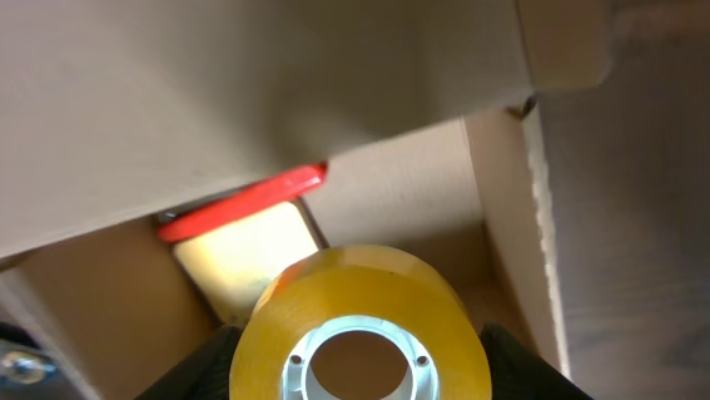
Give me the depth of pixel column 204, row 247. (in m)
approx. 0.240 m

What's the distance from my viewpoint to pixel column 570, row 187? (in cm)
approx. 22.9 cm

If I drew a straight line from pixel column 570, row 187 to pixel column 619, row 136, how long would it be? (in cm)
approx. 3.6 cm

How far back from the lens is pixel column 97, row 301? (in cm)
approx. 17.8 cm

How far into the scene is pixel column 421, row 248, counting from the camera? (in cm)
approx. 24.8 cm

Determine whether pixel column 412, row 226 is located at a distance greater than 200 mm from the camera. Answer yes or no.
yes

